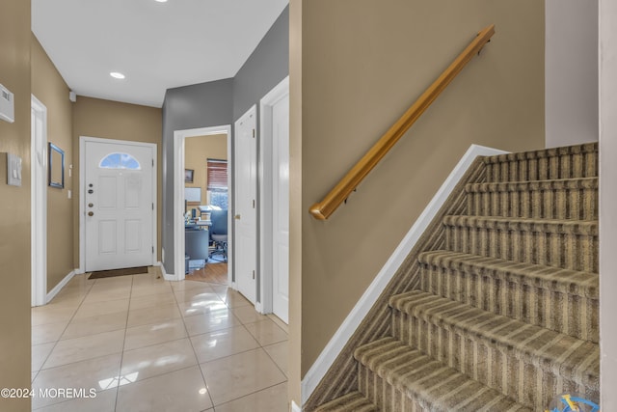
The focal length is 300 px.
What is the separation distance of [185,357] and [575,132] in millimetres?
3336

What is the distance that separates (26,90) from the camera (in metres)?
1.24

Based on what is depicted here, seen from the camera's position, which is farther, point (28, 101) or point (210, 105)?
point (210, 105)

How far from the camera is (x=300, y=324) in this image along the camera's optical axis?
132 cm

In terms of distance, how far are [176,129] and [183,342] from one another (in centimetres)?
292

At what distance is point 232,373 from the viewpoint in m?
1.85

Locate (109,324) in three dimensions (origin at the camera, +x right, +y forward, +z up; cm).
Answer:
(-175, 259, -104)

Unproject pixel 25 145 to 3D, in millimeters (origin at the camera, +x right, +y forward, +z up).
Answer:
(-1182, 1234, 254)

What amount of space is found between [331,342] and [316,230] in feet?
1.73

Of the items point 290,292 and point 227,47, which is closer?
point 290,292

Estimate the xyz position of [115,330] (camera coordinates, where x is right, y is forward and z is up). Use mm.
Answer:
(-1616, 2471, -1040)

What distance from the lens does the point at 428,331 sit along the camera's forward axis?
4.22 feet

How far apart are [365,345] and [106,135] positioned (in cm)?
494

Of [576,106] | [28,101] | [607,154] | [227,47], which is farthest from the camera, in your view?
[227,47]

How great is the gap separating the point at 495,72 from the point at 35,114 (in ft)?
14.2

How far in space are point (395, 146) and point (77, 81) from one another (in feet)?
14.5

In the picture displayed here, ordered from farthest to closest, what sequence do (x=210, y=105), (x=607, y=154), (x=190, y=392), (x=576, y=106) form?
(x=210, y=105)
(x=576, y=106)
(x=190, y=392)
(x=607, y=154)

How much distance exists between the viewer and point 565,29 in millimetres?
2324

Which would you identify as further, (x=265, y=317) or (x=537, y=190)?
(x=265, y=317)

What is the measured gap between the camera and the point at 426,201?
1.71 metres

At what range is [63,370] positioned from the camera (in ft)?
6.15

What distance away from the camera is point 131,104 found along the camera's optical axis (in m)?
4.73

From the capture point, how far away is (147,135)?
4852 millimetres
